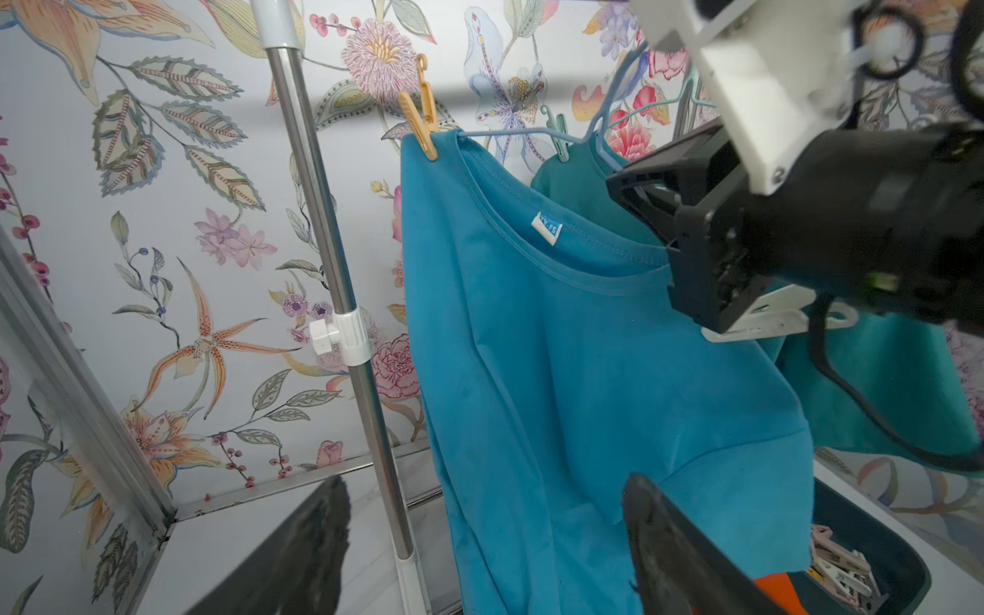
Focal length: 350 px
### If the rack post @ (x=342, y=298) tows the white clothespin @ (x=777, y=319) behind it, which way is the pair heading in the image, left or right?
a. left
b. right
a

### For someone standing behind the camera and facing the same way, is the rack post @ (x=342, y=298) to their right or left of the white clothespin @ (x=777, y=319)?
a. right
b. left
b

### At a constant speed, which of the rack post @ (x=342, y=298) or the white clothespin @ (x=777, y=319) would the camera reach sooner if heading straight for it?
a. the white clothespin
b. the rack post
a

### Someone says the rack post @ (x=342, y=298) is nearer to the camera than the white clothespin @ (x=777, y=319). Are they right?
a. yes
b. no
b

